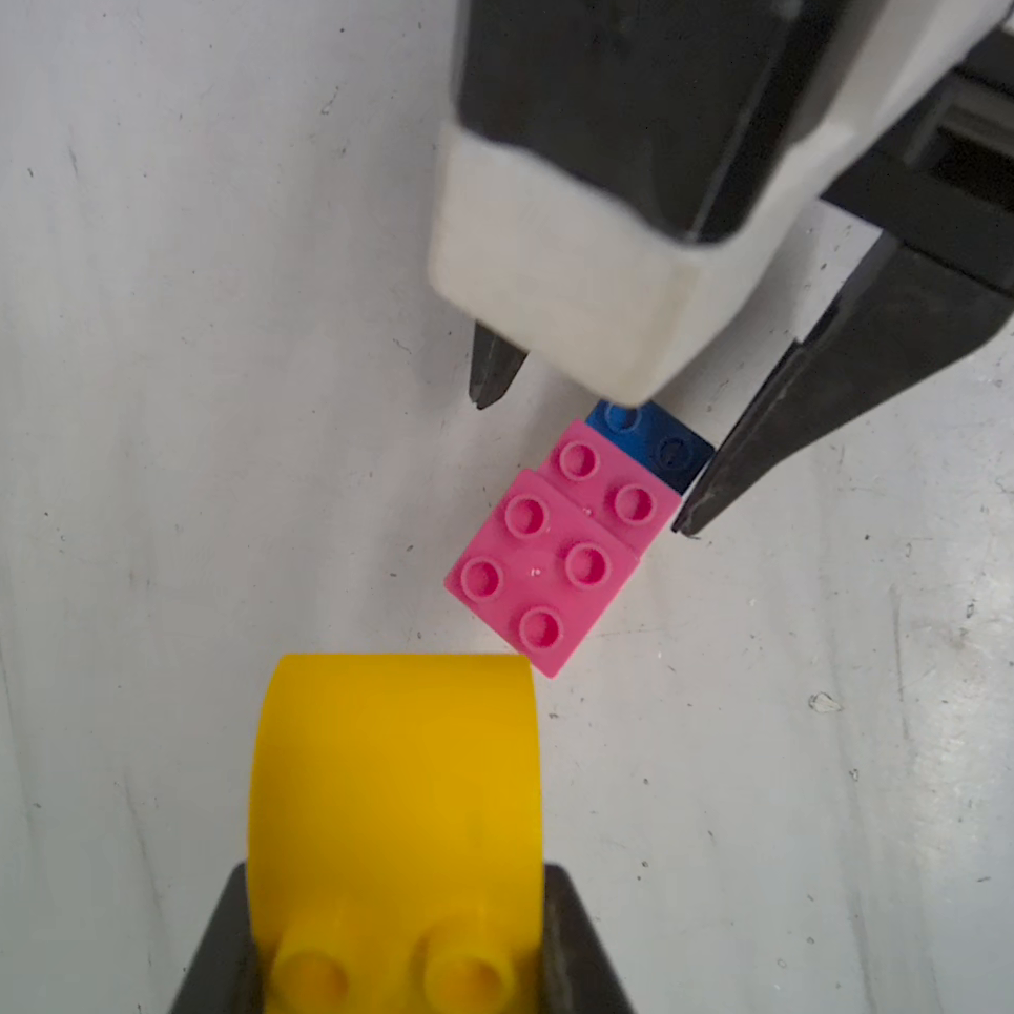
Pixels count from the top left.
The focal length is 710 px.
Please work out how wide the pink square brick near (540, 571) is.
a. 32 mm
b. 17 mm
a.
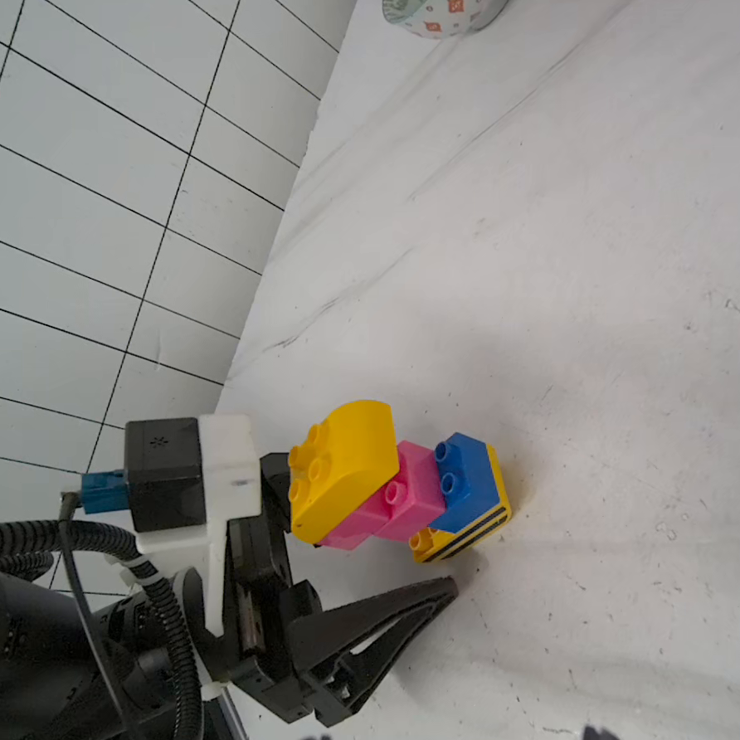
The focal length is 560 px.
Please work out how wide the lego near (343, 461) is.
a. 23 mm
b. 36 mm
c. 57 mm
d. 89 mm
b.
